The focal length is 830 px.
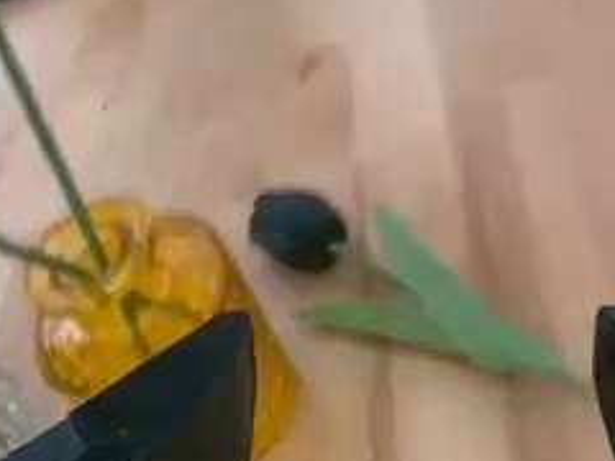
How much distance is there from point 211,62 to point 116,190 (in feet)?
0.329

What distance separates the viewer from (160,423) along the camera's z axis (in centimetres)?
7.4

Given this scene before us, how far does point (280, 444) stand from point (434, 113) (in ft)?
0.562

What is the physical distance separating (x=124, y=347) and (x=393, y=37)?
249 millimetres

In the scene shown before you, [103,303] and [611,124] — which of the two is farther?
[611,124]

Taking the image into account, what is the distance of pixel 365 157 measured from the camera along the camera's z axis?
387 millimetres

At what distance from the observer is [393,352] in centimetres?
31.2

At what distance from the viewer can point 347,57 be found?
443 mm

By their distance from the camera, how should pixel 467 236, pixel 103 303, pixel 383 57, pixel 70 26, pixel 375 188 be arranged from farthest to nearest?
pixel 70 26
pixel 383 57
pixel 375 188
pixel 467 236
pixel 103 303

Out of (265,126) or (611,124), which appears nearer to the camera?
(611,124)

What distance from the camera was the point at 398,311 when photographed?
315mm

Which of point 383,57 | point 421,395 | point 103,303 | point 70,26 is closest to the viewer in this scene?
point 103,303

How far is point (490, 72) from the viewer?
39.3cm

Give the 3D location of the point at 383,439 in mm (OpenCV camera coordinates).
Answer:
(27, 73, 292)

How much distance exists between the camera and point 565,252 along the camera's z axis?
0.312 m

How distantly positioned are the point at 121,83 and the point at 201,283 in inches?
10.78

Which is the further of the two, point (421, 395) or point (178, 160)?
point (178, 160)

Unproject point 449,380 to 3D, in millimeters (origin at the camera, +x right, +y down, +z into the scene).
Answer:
(51, 53, 296)

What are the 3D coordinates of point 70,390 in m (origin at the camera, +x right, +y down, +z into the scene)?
(-0.074, 0.050, 0.264)

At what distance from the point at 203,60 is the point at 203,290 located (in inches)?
10.04

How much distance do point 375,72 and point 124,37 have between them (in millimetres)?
204

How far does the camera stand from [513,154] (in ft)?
1.157

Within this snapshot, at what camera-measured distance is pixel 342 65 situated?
1.443 feet
